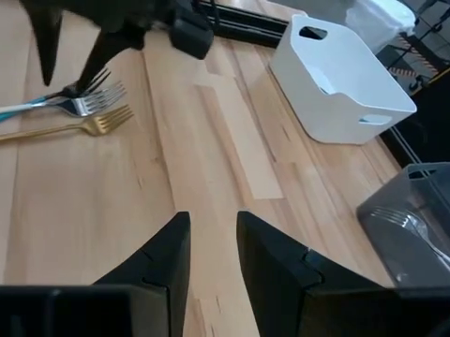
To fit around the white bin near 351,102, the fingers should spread 20.5 cm.
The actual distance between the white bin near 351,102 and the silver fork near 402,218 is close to 14.6 cm.
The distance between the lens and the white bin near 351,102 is 36.9 cm.
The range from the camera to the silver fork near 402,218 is 31.4 cm.
